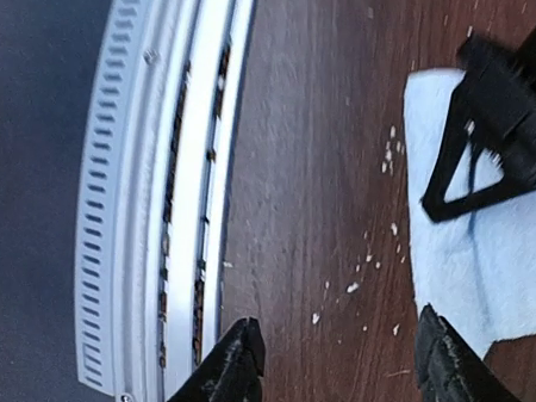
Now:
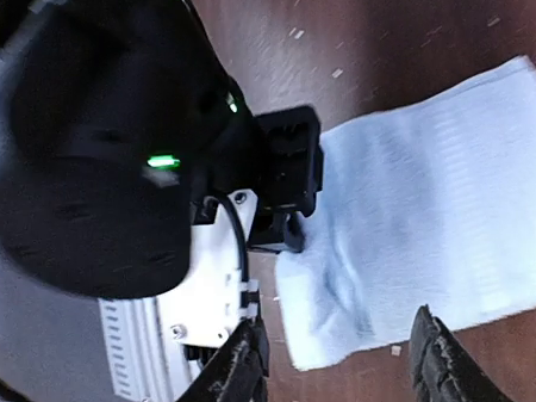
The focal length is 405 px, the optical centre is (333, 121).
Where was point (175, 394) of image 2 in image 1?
[167, 392]
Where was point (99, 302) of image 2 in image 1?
[74, 260]
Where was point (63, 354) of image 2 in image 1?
[7, 316]
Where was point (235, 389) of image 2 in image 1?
on the gripper
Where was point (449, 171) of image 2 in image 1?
out of view
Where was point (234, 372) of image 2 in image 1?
on the gripper
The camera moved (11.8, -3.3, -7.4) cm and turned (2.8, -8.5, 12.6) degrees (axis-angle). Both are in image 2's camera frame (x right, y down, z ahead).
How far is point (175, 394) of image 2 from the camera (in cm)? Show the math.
In image 1: (167, 392)
Lens distortion: too large to triangulate
Depth ~ 31.8 cm
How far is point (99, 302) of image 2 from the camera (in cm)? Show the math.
In image 1: (74, 260)
Lens distortion: too large to triangulate
Depth ~ 35.8 cm
